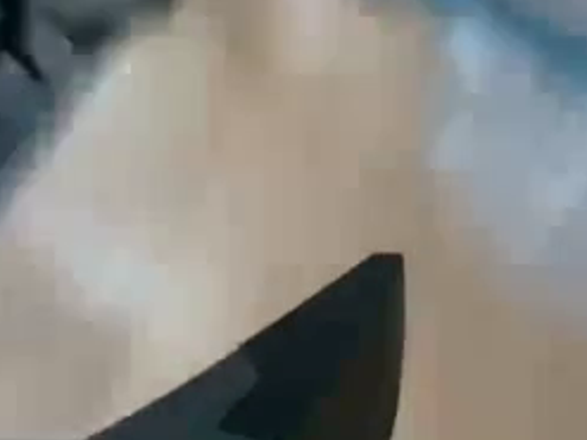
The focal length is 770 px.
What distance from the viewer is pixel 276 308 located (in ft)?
0.853

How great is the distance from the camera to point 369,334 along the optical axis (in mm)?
82

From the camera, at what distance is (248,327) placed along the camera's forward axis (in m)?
0.259

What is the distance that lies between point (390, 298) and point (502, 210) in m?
0.167

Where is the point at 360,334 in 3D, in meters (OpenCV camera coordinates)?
(0.007, 0.012, 0.080)

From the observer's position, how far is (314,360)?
0.242ft

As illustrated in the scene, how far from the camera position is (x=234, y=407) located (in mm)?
67

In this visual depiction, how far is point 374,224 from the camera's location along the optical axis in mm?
272

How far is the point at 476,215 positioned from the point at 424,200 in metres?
0.024

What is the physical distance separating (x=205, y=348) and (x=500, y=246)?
0.326 ft

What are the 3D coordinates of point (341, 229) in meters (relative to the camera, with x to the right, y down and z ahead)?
(0.018, 0.003, 0.278)

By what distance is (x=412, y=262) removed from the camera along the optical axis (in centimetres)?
24.7

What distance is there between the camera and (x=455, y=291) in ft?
0.753

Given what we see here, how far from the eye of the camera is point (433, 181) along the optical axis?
27.4 centimetres

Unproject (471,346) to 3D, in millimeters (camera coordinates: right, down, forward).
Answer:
(49, 35, 210)
